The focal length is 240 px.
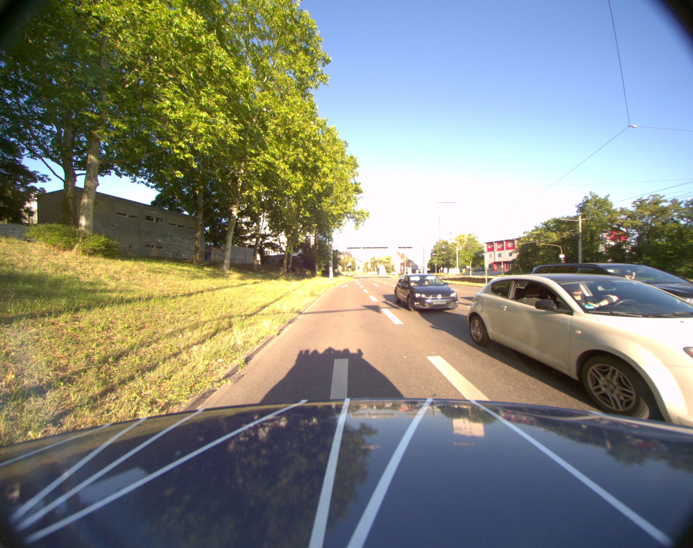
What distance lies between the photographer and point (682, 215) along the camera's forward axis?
109 feet

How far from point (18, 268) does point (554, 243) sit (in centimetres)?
6650

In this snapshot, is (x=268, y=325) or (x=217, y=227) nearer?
(x=268, y=325)

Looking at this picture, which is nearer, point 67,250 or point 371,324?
point 371,324

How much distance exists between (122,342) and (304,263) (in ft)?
179

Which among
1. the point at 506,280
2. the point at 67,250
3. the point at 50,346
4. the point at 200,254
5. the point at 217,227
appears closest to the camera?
the point at 50,346

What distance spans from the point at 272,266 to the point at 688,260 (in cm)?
5647

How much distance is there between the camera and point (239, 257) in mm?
38326

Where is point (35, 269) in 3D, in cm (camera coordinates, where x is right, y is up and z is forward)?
(-964, 22, 751)

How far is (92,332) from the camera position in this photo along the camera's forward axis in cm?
501

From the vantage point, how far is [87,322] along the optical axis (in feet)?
17.6

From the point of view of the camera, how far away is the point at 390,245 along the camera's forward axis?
4139 centimetres

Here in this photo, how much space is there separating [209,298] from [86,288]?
3.77 metres

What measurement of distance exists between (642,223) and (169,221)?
6350cm

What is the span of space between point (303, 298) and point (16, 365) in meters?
11.1

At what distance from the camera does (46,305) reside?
18.2 ft

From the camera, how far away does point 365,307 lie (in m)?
11.7

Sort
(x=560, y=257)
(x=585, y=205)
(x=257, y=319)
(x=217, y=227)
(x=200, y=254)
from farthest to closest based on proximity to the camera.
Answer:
(x=560, y=257) > (x=585, y=205) > (x=217, y=227) > (x=200, y=254) > (x=257, y=319)

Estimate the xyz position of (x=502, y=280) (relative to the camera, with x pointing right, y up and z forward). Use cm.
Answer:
(2138, -58, 3371)

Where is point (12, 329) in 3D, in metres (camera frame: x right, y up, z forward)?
(-5.98, -0.94, 4.34)

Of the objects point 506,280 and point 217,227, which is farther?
point 217,227

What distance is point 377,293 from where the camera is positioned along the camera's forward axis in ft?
60.8

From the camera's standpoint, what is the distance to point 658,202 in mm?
34181
